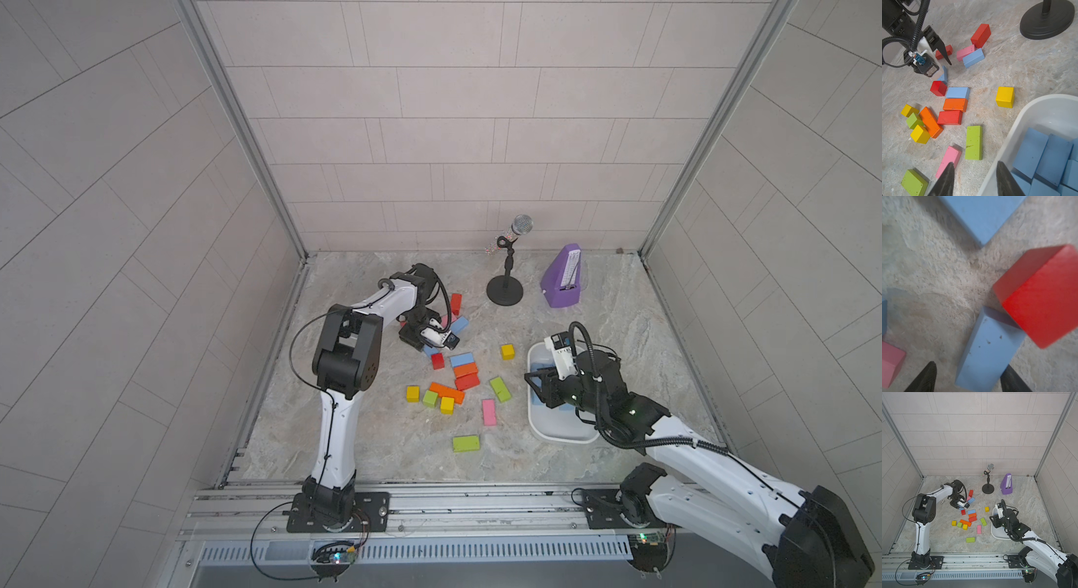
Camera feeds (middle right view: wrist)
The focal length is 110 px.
In 3D, how far are the fingertips from the blue brick seen at x=988, y=348?
35 mm
